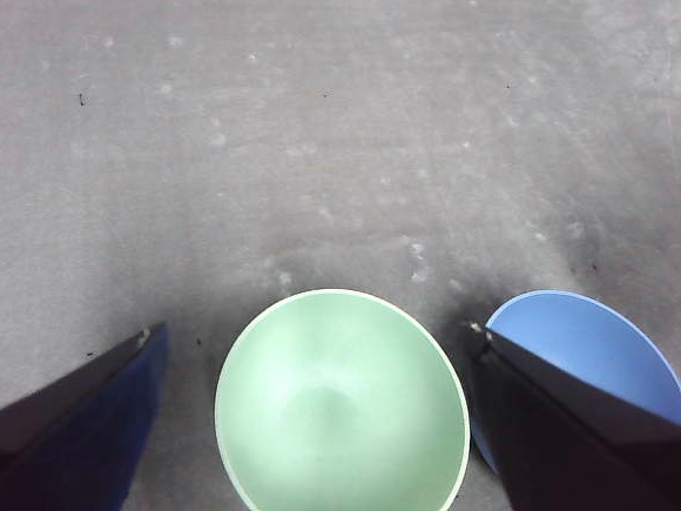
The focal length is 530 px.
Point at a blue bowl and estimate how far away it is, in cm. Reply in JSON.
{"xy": [565, 328], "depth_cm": 40.5}
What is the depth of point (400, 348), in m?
0.36
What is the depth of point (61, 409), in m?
0.09
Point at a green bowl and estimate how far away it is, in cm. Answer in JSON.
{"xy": [341, 408], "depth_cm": 37.4}
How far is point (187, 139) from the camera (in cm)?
50.0
